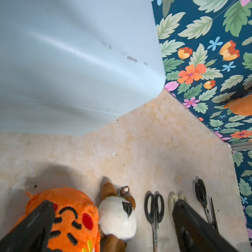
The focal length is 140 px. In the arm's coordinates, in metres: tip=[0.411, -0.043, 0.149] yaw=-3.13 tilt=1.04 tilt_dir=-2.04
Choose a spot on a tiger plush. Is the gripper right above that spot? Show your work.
Tiger plush: pixel (71, 215)
Where the gripper would land: (69, 200)
Error right in the image ≈ 0.003 m
Error up in the image ≈ -0.014 m
Image right, in the arm's axes = (cos(yaw), sin(yaw)) = (cos(-3.13), sin(-3.13)) = (-1.000, -0.012)
Image up, in the arm's axes = (-sin(yaw), cos(yaw)) = (0.012, -1.000)
Move = error right × image right + error up × image up = 0.003 × (-1.000, -0.012) + (-0.014) × (0.012, -1.000) = (-0.003, 0.014) m
Goal = tip + move = (0.411, -0.043) + (-0.003, 0.014) = (0.408, -0.029) m
Distance to move = √((-0.003)² + 0.014²) = 0.014 m
Lined up (within 0.02 m)? 0.014 < 0.02, so yes
